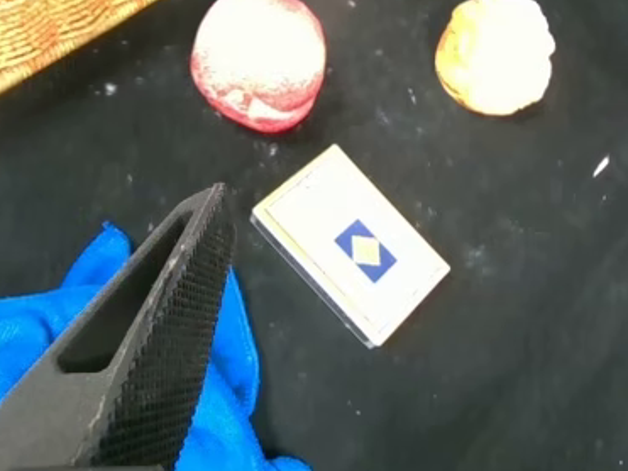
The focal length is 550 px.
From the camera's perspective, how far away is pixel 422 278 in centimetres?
29.7

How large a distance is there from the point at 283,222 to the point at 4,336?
129 mm

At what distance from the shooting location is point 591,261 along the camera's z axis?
343mm

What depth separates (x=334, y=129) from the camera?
1.081 ft

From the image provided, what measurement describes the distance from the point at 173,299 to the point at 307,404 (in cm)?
20.6

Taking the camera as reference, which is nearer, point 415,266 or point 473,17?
point 415,266

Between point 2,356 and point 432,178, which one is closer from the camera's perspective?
point 2,356

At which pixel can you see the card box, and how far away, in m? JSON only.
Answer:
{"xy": [351, 243], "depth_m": 0.295}

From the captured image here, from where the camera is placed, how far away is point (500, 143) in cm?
35.3

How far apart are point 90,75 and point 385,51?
0.17 meters

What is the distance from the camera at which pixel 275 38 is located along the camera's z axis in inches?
10.66

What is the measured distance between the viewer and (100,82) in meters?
0.31

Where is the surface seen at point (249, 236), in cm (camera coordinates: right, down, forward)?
(-3.3, 0.0, 30.2)

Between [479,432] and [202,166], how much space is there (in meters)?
0.21

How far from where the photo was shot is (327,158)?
1.002 feet

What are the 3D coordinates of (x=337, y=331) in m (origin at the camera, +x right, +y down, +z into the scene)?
(0.014, 0.051, 0.297)

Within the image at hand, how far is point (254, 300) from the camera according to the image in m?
0.29

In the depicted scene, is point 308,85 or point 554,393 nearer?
point 308,85
